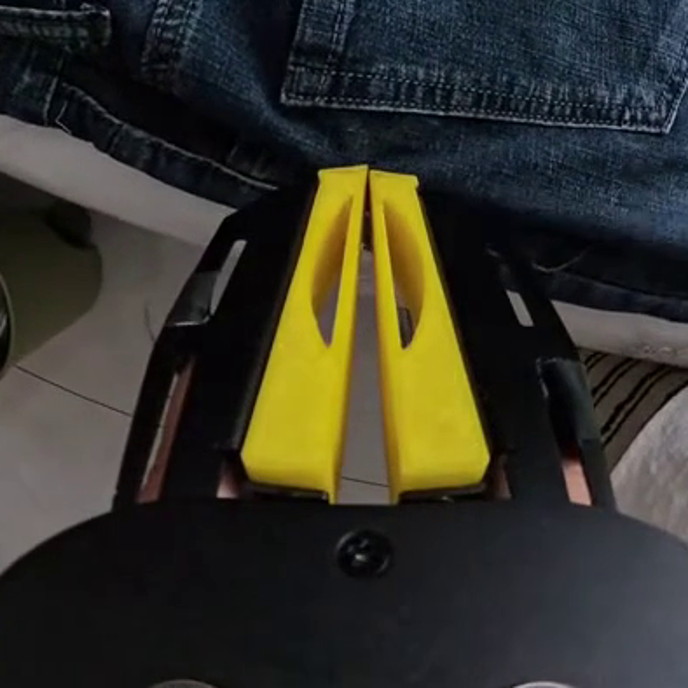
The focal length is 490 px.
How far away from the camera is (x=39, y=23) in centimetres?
11.3

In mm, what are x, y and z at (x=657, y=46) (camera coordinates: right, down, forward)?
(120, -103, 135)

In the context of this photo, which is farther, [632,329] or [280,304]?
[632,329]

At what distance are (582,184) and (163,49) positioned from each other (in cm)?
15.0

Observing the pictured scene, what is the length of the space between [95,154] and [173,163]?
0.127 feet

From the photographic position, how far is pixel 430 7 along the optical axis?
128 mm

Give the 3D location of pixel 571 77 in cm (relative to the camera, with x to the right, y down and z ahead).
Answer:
(8.1, -8.8, 14.0)

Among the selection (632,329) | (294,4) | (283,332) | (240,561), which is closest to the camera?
(240,561)

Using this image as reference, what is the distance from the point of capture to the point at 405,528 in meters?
0.059

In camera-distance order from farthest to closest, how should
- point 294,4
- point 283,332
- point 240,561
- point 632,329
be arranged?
point 632,329, point 294,4, point 283,332, point 240,561

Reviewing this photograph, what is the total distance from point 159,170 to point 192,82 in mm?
38

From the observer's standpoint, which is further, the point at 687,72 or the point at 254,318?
the point at 687,72

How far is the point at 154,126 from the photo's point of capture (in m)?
0.151

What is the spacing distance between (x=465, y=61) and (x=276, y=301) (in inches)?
4.29

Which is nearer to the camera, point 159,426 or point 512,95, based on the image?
point 159,426

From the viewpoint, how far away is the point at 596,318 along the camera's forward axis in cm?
20.2

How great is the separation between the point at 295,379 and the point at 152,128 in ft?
0.398

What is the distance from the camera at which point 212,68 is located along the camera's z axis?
0.130 m

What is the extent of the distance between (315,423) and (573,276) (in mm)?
146

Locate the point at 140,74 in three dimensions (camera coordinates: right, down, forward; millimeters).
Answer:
(-67, -81, 131)

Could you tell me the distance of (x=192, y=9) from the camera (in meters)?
0.122

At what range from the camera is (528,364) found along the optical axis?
0.079 metres

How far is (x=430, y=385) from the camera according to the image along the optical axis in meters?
0.078
